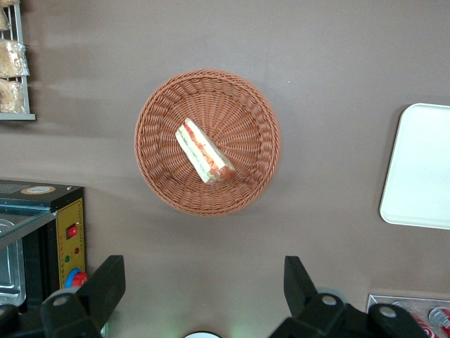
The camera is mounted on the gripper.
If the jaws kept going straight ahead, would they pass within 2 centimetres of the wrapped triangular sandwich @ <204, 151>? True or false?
False
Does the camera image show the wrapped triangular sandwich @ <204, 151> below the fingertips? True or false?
False
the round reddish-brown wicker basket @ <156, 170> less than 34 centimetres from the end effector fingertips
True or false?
False
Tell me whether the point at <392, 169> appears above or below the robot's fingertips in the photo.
Above
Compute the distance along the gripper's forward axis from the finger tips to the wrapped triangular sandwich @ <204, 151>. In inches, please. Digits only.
14
